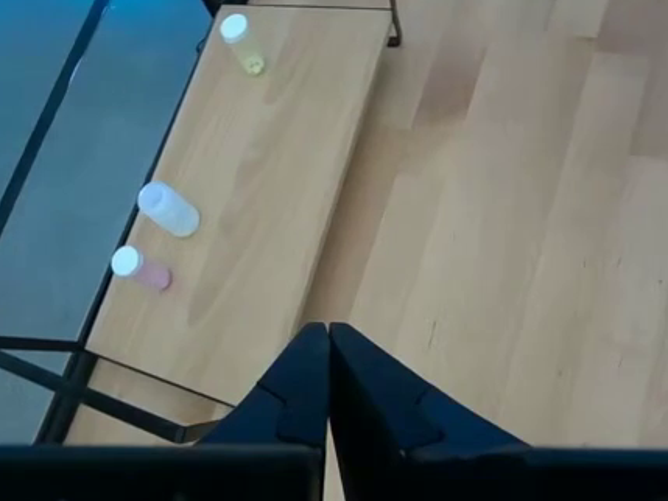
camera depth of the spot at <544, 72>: 0.51 m
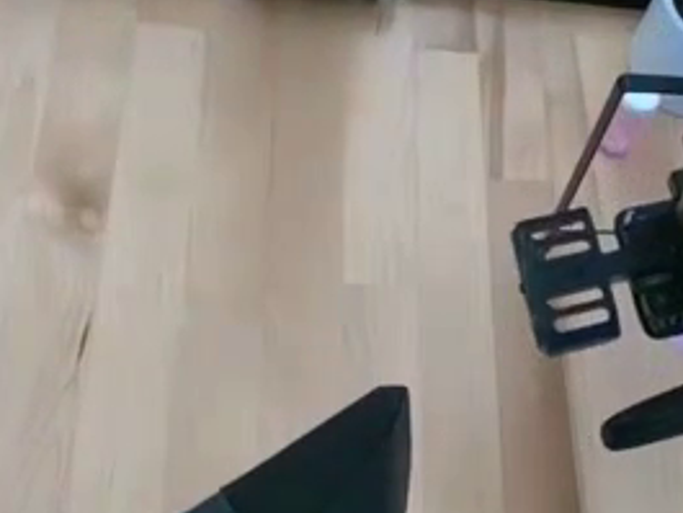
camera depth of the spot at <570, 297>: 0.32 m
